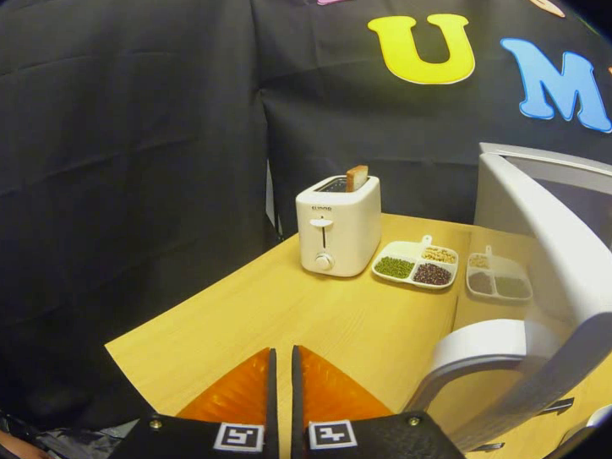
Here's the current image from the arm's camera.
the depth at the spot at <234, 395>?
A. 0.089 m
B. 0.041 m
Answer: A
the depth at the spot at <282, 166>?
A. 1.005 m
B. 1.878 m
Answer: A
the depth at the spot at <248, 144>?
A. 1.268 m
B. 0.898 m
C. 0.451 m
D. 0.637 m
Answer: B
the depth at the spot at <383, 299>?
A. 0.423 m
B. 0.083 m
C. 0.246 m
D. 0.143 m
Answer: A
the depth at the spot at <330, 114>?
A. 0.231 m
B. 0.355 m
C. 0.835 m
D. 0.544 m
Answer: C
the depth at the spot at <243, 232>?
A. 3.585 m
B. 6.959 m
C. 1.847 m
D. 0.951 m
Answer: D
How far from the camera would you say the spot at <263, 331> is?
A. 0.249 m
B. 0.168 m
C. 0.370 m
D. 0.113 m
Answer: C
